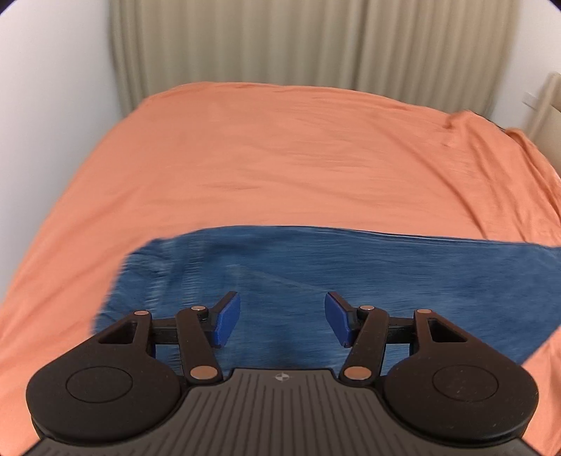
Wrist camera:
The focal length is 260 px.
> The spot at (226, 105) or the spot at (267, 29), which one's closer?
the spot at (226, 105)
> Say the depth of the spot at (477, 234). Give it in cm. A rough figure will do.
about 42 cm
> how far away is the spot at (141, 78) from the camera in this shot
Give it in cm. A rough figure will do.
about 109 cm
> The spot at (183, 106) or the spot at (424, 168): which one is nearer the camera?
the spot at (424, 168)
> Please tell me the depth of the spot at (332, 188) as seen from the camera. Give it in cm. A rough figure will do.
about 45 cm
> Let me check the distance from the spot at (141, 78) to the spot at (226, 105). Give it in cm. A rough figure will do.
about 92 cm
